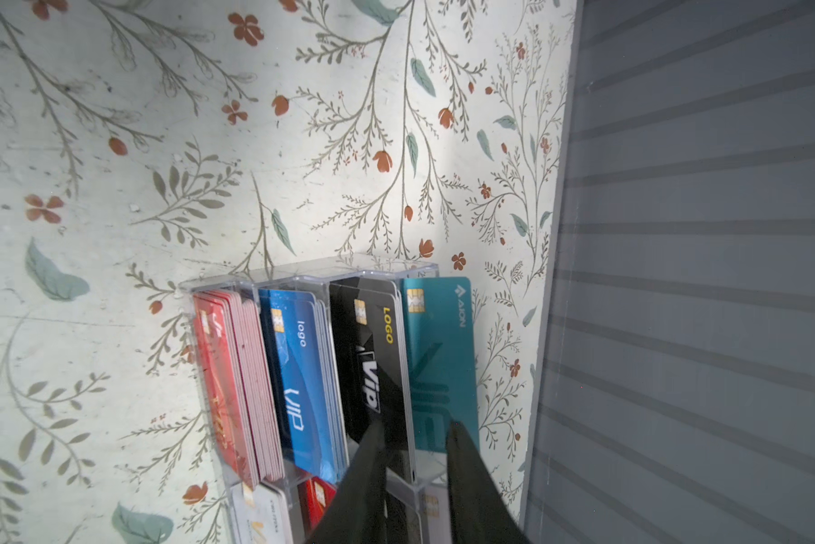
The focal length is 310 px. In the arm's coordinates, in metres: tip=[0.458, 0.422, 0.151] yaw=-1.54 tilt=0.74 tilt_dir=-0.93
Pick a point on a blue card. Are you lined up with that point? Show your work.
Blue card: at (439, 327)
Going straight down, the gripper lands at: (341, 376)
Error right in the picture: about 0.041 m
Error up in the picture: about 0.019 m
Picture right, in the arm's axes = (cos(yaw), sin(yaw)) = (cos(-1.54), sin(-1.54)) = (0.031, -1.000)
Picture up, in the arm's axes = (-sin(yaw), cos(yaw)) = (1.000, 0.031)
Move = error right * picture right + error up * picture up = 0.041 * (0.031, -1.000) + 0.019 * (1.000, 0.031) = (0.020, -0.040) m
New position = tip + move = (0.458, 0.422) + (0.020, -0.040) = (0.478, 0.382) m
Distance to move = sqrt(0.020^2 + (-0.040)^2) = 0.045 m
Lined up (within 0.02 m)? 0.045 >= 0.02, so no
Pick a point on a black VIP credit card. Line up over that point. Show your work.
Black VIP credit card: at (366, 333)
Going straight down, the gripper lands at: (341, 376)
Error right in the picture: about 0.013 m
Error up in the picture: about 0.017 m
Picture right, in the arm's axes = (cos(yaw), sin(yaw)) = (cos(-1.54), sin(-1.54)) = (0.031, -1.000)
Picture up, in the arm's axes = (-sin(yaw), cos(yaw)) = (1.000, 0.031)
Move = error right * picture right + error up * picture up = 0.013 * (0.031, -1.000) + 0.017 * (1.000, 0.031) = (0.017, -0.012) m
New position = tip + move = (0.458, 0.422) + (0.017, -0.012) = (0.475, 0.410) m
Distance to move = sqrt(0.017^2 + (-0.012)^2) = 0.021 m
Lined up before moving (within 0.02 m)? 0.021 >= 0.02, so no
